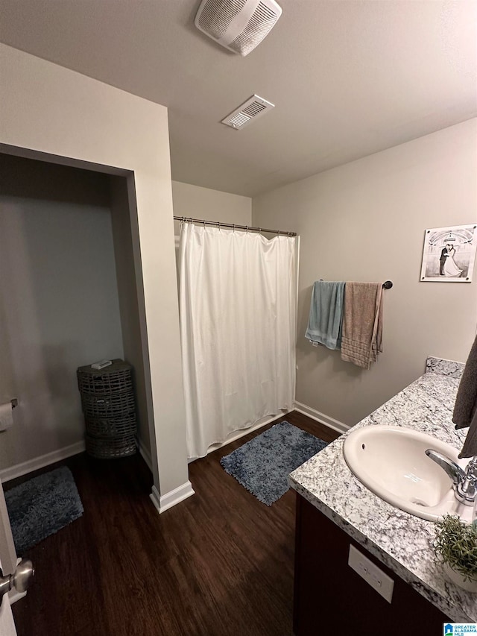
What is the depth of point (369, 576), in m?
0.660
